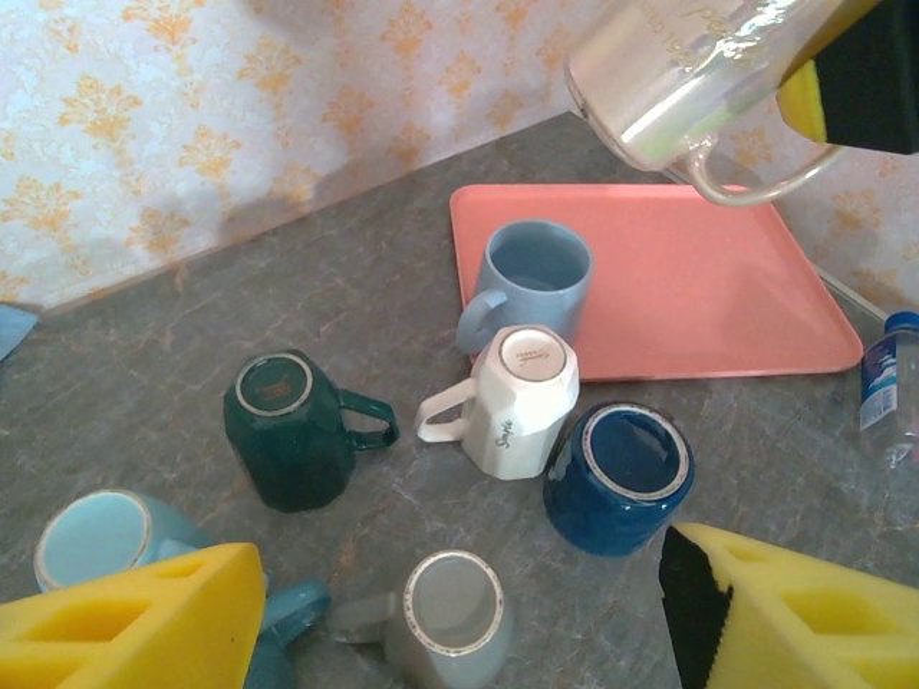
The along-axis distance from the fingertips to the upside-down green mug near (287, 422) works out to two hundred seventeen millimetres.
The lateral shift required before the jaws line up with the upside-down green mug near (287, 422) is one hundred four millimetres to the left.
